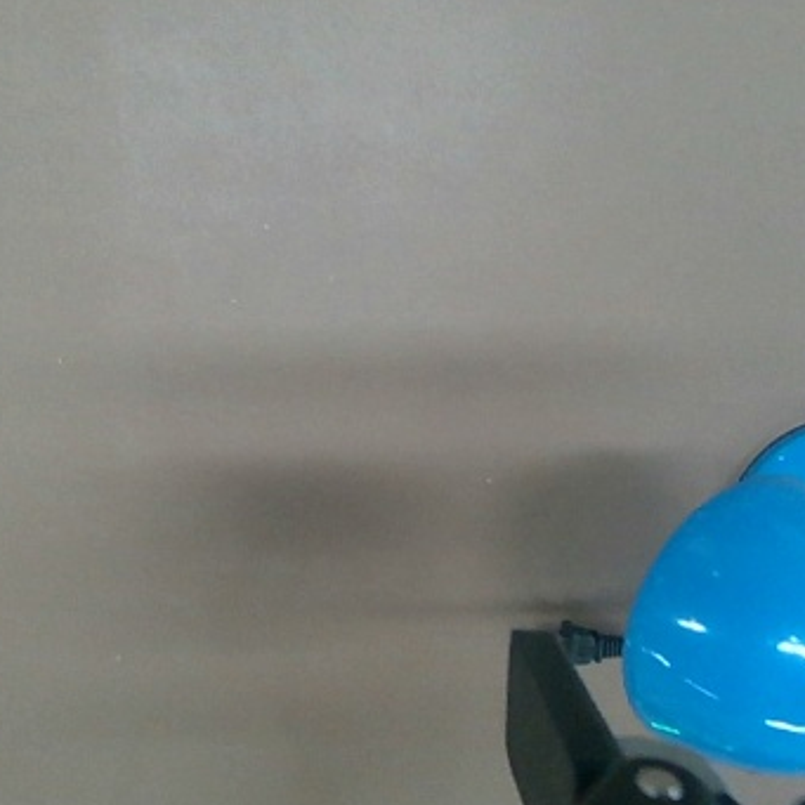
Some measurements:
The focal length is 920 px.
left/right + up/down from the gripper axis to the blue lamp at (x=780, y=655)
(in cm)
Right 17.5cm, down 7.4cm.
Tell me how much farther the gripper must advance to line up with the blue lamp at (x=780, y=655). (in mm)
141mm.
